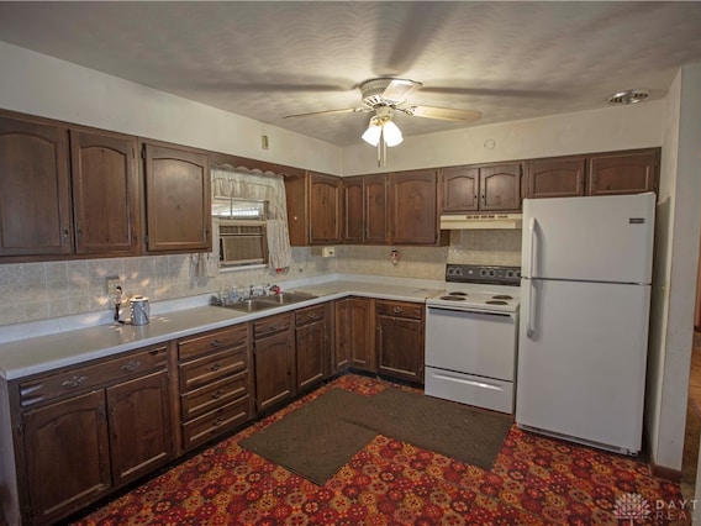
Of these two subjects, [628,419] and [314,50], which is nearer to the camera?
[314,50]

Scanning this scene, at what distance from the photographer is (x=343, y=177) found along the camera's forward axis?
445 cm

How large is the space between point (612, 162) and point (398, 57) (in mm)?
2041

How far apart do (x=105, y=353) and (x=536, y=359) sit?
282cm

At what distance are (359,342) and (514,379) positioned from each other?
4.89 ft

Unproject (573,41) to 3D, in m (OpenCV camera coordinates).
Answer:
(1.13, -1.12, 1.97)

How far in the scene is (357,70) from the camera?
232 centimetres

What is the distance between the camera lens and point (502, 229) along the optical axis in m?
3.66

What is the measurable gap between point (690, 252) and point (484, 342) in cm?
151

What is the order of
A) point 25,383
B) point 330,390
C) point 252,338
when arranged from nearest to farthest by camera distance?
point 25,383 < point 252,338 < point 330,390

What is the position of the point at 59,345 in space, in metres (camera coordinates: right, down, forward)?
(-1.62, 0.46, 2.21)

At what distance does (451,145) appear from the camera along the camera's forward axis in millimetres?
3767

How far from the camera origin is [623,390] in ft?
8.59

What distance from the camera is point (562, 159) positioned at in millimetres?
3237

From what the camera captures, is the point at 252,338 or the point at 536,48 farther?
the point at 252,338

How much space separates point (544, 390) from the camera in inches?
113

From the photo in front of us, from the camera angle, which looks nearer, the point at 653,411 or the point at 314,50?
the point at 314,50

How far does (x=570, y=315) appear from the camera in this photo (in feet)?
8.97

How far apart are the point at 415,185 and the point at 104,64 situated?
106 inches

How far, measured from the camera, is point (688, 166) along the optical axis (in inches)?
88.4

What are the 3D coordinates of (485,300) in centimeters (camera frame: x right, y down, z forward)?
(120, 33, 345)

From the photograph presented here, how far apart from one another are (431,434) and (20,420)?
2483 mm

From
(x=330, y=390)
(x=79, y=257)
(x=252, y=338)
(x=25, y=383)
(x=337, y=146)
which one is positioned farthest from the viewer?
(x=337, y=146)
